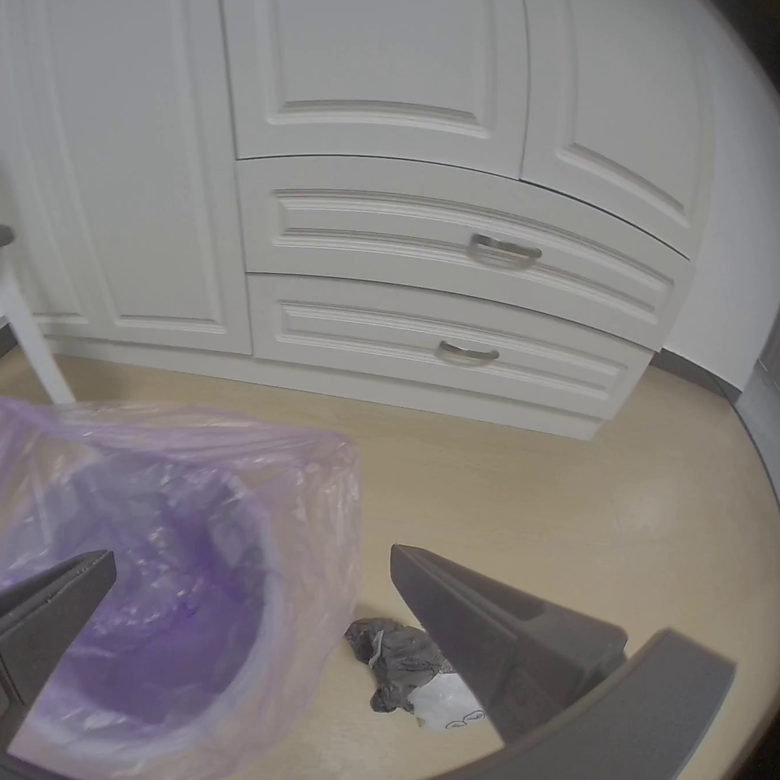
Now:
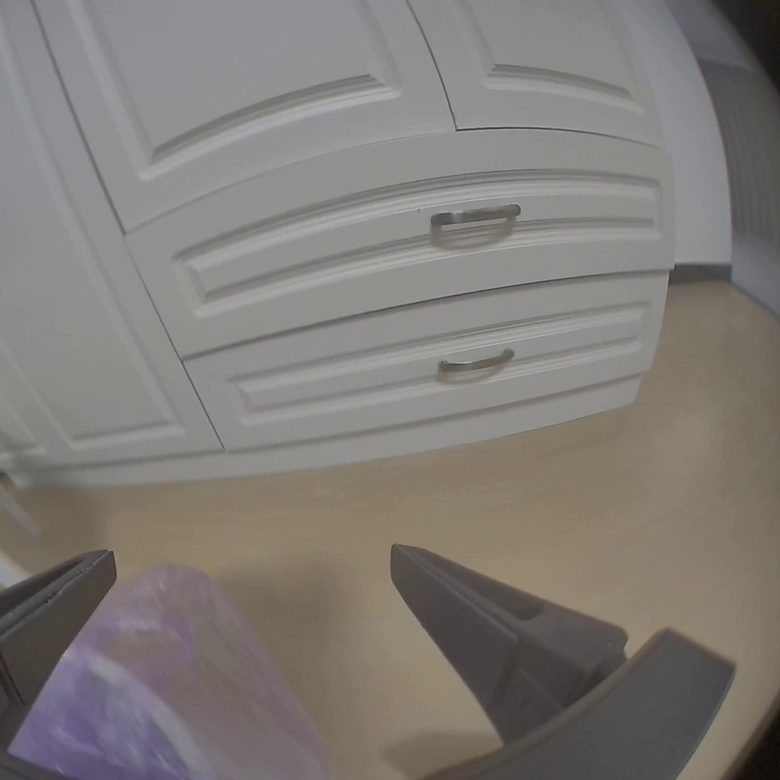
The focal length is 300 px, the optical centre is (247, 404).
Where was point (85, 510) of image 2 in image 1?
[111, 381]
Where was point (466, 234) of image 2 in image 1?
[495, 256]
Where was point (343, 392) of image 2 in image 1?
[363, 338]
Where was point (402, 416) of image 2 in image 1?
[400, 372]
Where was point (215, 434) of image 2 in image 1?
[250, 341]
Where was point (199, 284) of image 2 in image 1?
[283, 220]
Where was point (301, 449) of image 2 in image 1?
[314, 374]
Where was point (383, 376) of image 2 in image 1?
[396, 337]
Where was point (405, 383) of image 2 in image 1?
[411, 348]
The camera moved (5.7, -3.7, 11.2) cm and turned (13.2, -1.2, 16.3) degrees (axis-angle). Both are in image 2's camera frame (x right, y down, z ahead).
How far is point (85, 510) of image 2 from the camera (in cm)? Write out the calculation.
Same point in image 1: (111, 381)
Lens distortion: too large to triangulate
Depth ≈ 62.0 cm
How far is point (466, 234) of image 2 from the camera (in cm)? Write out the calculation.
Same point in image 1: (495, 256)
Lens distortion: too large to triangulate
Depth ≈ 25.8 cm
